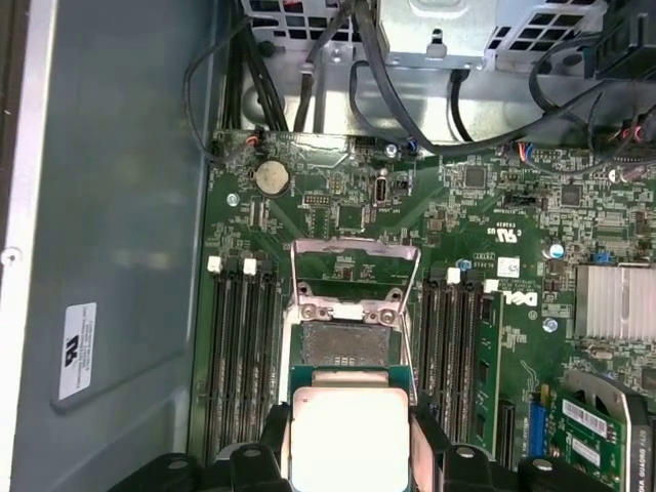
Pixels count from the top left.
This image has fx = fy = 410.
How far away from the viewer does the finned heatsink at (615, 302) sit? (in inches) Digits only.
Answer:
9.1
Figure out the depth difference between pixel (631, 400) and the closer cpu at (349, 439)
(in inches) Digits only.
Answer:
1.3
Find the depth of the open socket at (342, 349). (in inches) Digits only.
Answer:
9.4
